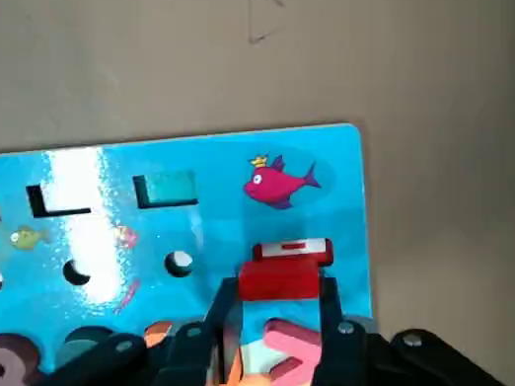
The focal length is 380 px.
What's the overall length of the red block at 278,279? (in cm) Reply in plain English. -> That's around 3.1 cm.
Tell me the distance between the camera and the blue board at 106,220. (in cm) Reply in plain English. -> The blue board at 106,220 sits about 16.0 cm away.
Quick check: width of the red block at 278,279? (in cm) Reply in plain English. -> Best guess: 1.5 cm.
